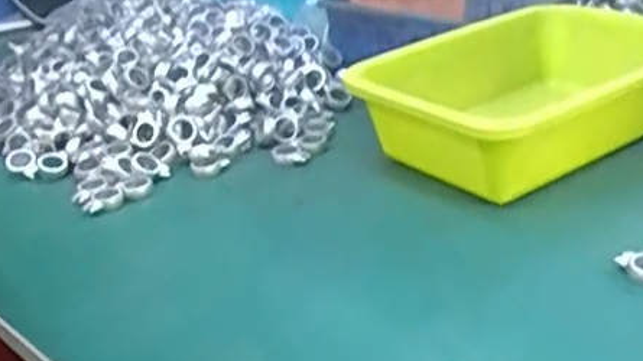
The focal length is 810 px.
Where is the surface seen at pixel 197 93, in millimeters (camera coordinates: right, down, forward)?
(-115, -80, 758)

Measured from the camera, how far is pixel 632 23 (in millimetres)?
696

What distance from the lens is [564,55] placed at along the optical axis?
755 mm

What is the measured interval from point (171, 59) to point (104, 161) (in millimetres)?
131

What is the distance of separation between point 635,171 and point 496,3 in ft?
1.142

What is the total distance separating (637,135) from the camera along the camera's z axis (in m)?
0.647

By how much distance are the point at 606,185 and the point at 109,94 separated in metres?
0.441

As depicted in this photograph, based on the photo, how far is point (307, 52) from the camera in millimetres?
868

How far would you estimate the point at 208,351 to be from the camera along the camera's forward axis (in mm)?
444

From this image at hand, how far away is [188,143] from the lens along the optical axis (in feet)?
2.344

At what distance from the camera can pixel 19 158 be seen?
722 mm

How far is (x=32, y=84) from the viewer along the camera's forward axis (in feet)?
2.672

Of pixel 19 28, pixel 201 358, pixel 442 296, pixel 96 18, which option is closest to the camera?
pixel 201 358

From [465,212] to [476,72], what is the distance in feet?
0.676

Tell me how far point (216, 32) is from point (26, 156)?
0.745 ft

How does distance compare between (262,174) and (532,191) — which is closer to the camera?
(532,191)

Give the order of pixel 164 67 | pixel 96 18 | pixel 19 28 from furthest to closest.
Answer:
pixel 19 28 → pixel 96 18 → pixel 164 67

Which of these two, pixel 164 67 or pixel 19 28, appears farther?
pixel 19 28

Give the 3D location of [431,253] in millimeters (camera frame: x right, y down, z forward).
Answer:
(75, 50, 549)

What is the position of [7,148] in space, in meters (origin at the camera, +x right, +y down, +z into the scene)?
(-0.294, -0.030, 0.768)

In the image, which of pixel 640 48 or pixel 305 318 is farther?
pixel 640 48

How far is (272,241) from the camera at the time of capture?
0.556 metres

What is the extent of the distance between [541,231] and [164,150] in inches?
13.17
